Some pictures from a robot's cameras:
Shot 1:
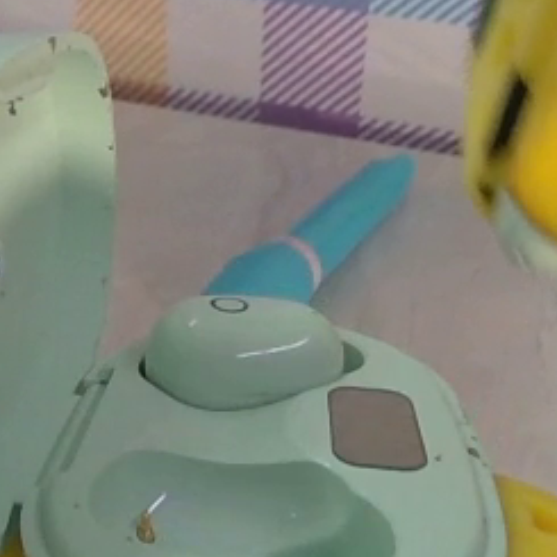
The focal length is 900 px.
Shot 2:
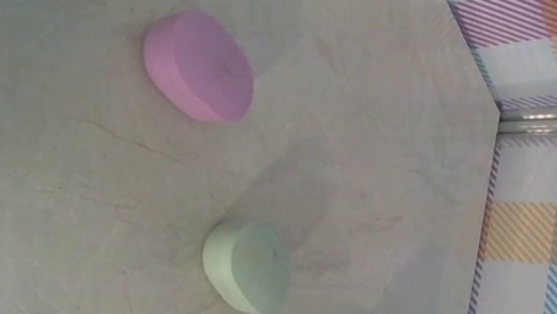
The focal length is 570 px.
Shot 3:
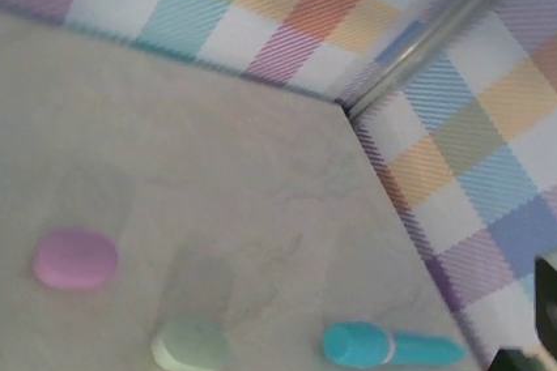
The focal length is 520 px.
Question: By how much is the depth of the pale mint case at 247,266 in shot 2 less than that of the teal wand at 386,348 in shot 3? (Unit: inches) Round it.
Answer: 8

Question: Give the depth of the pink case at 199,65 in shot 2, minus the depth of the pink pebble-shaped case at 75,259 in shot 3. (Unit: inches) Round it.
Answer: -4

